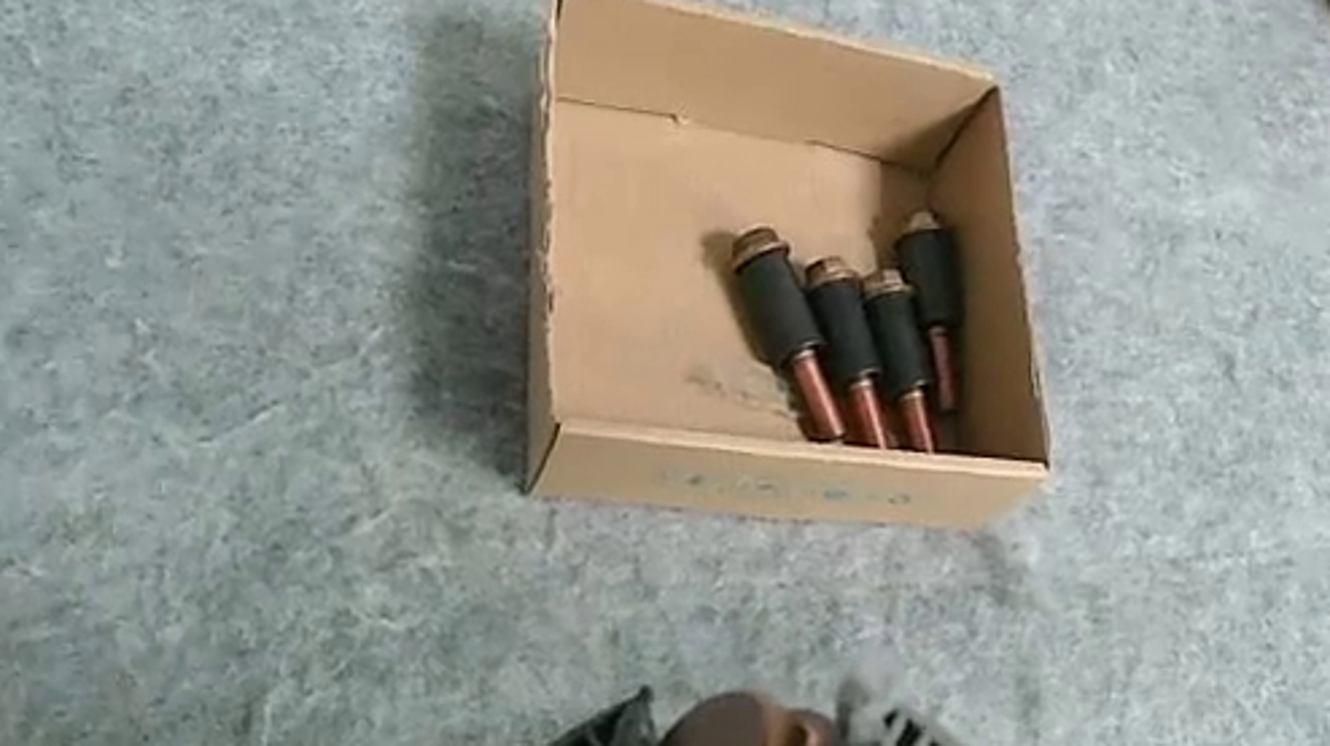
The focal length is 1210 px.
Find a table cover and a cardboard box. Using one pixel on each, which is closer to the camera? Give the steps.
Table cover: pixel (184, 583), depth ≈ 32.7 cm
Cardboard box: pixel (779, 486), depth ≈ 36.5 cm
Comparison: 32.7 < 36.5
Closer to the camera: table cover
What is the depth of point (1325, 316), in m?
0.507
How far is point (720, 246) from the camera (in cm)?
41.8
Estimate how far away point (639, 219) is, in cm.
41.1
